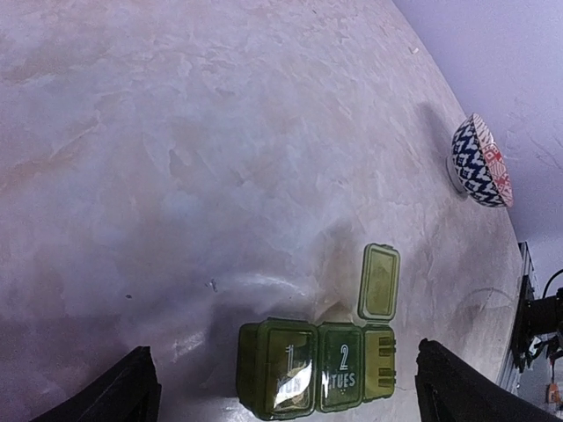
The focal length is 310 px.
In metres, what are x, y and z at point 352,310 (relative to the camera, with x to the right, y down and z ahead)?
(0.041, 0.058, 0.172)

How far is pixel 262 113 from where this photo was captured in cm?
17.7

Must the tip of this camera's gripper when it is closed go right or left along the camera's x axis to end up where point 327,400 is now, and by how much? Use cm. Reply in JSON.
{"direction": "right", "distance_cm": 1.8}

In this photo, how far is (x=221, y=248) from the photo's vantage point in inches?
5.38

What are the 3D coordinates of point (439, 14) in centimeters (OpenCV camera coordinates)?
(32.3, -40.6, 49.4)

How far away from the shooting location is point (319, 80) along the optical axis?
8.81 inches

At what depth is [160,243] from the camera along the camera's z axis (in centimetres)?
12.1

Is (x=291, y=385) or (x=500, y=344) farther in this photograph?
(x=500, y=344)

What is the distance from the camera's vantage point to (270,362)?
0.353ft

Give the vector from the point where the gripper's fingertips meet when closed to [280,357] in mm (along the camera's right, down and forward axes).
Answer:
(-2, 5, 16)

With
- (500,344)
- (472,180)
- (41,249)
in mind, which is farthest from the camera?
(500,344)

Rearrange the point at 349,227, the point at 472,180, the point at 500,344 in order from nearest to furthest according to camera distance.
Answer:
the point at 349,227 < the point at 472,180 < the point at 500,344

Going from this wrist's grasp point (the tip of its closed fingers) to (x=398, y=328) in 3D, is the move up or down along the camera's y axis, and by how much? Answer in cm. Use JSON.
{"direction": "down", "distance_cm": 2.9}

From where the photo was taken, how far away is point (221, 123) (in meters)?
0.158

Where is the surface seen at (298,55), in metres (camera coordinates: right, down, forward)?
(0.012, -0.120, 0.220)

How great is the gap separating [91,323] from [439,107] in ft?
1.505

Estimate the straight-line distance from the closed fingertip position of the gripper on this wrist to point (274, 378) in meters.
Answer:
0.018

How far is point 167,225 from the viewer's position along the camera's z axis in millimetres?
125

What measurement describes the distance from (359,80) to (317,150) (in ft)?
0.382

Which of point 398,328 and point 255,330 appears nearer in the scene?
point 255,330

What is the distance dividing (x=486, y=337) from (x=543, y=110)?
45.7 centimetres

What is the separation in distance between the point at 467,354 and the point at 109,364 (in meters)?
0.302

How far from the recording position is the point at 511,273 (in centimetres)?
40.5

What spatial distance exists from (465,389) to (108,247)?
0.421 feet

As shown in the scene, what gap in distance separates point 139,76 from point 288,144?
0.093 meters

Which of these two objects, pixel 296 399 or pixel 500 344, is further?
pixel 500 344

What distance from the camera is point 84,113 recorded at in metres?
0.115
